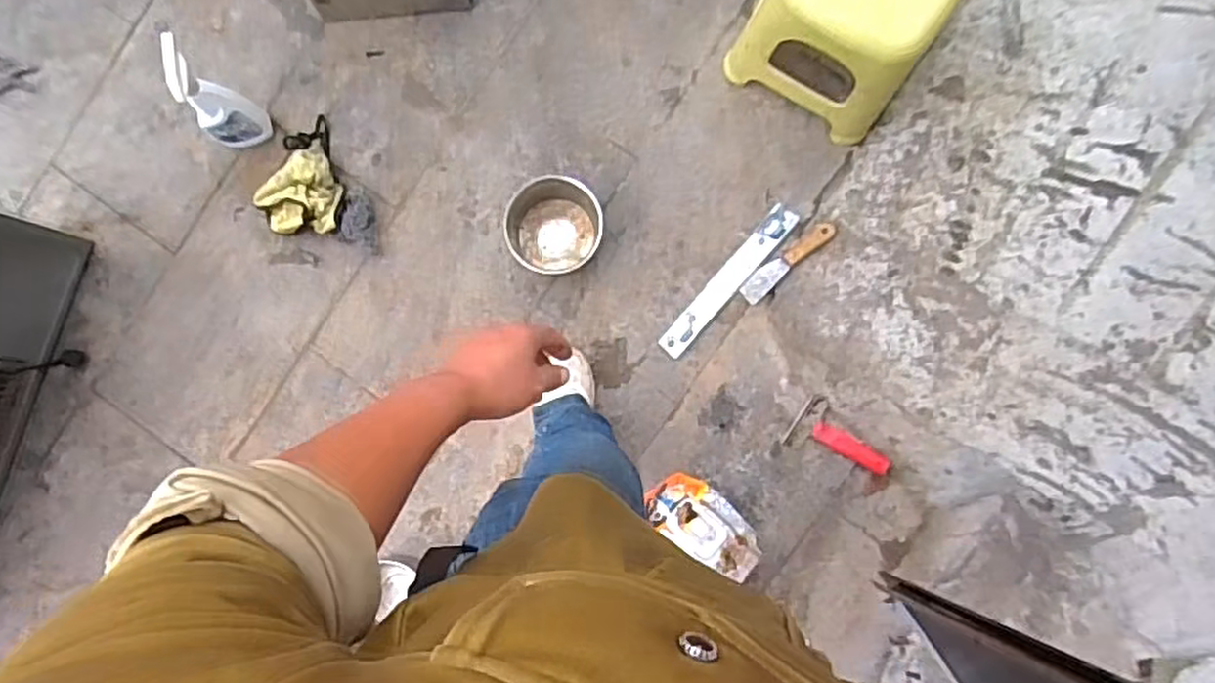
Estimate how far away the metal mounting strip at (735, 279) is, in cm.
129.5
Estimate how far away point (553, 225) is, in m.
1.235
